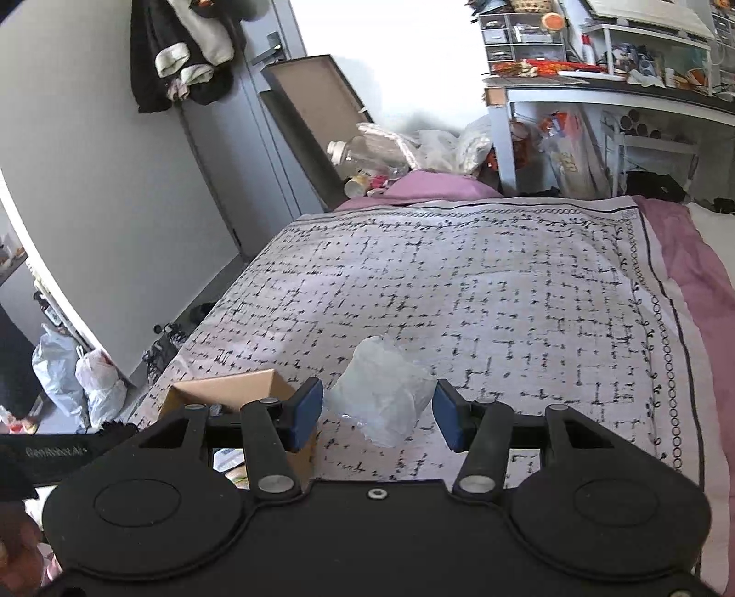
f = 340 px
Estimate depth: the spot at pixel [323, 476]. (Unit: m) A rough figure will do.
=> 0.30 m.
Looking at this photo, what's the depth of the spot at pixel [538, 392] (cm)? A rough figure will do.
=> It's roughly 30 cm from the lens.
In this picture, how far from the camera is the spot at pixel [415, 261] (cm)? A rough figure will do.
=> Its depth is about 55 cm.
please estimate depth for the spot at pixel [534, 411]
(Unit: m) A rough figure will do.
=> I'd say 0.29 m.
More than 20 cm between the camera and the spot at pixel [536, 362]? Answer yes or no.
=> Yes.
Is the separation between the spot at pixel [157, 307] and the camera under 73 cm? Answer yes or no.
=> No.
